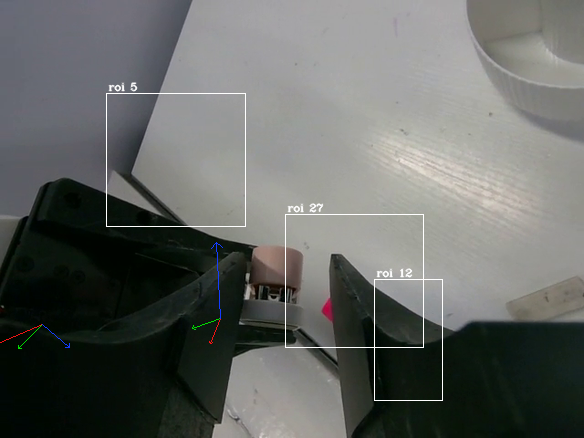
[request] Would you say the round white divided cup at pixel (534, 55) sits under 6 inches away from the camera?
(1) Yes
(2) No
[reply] 2
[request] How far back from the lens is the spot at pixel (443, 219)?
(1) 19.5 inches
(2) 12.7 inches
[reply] 2
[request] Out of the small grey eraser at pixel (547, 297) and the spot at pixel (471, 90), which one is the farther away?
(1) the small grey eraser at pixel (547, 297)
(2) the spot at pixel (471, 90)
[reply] 2
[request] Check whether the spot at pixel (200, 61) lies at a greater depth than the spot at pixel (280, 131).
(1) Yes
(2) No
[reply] 1
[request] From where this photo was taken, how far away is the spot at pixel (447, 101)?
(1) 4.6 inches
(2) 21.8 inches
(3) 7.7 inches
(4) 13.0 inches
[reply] 4
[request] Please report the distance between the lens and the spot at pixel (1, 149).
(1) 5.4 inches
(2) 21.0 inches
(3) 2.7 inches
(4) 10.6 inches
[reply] 2
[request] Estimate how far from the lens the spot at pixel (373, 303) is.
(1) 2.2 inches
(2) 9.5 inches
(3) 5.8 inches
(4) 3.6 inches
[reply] 4
